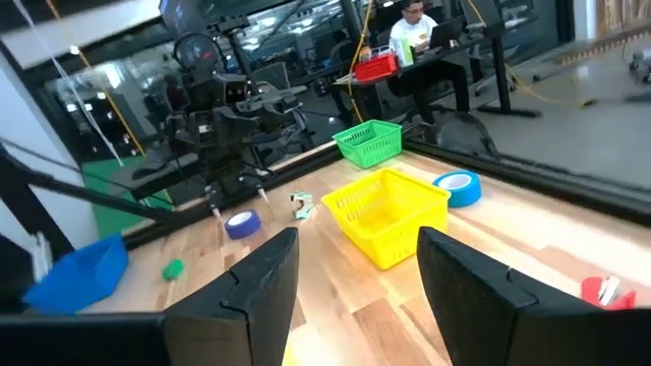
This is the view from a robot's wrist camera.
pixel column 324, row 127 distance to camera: 303.5 centimetres.
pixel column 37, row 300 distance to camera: 50.2 centimetres.
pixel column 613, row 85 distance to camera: 280.2 centimetres.
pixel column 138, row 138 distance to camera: 302.8 centimetres.
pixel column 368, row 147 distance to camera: 65.7 centimetres.
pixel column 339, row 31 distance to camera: 300.1 centimetres.
